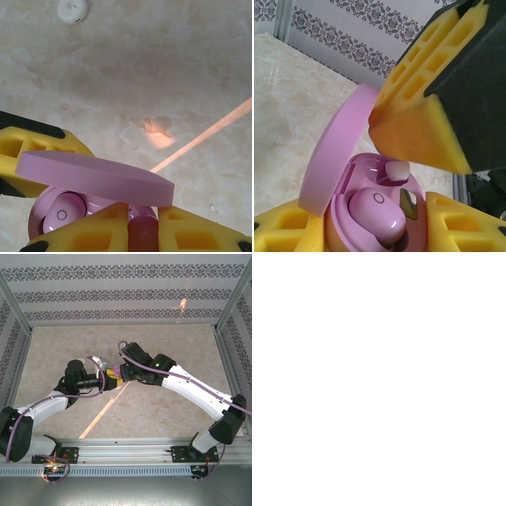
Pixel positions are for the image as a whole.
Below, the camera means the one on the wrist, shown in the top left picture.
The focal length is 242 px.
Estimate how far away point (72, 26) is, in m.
0.394
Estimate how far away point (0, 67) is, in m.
0.407
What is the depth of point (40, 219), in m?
0.107
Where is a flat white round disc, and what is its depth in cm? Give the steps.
Position in the image: (72, 8)
Endpoints: (57, 8), (88, 8)
Apparent size = 88 − 57 = 31 px
Actual size ≈ 4.9 cm
Depth = focal length × actual size / apparent size = 242 × 4.9 / 31 = 38.3 cm
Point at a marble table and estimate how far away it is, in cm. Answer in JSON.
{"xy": [241, 48], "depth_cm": 33.2}
